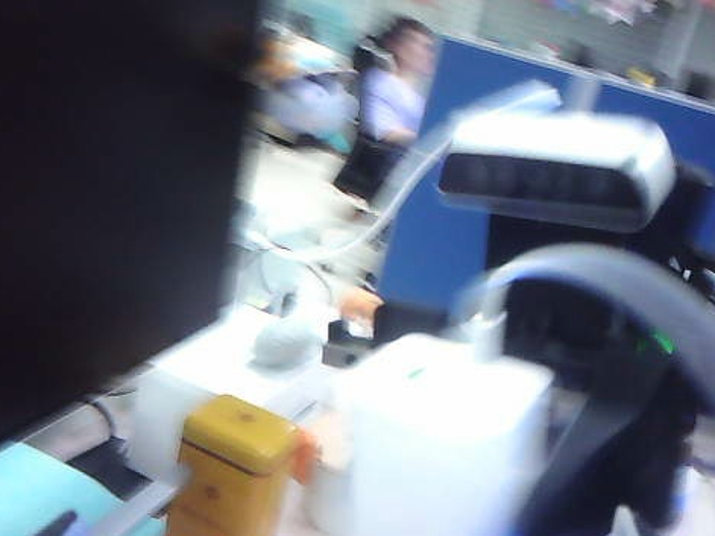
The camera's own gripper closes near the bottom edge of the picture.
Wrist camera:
- Distance the end effector must still advance to draw even with the dark monitor at [87, 14]? Answer in inches. A rough figure will do. Answer in JSON.
- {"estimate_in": 12}
- Say whether the arm needs to shift left or right to align with the dark monitor at [87, 14]. Answer in JSON.
- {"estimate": "left"}
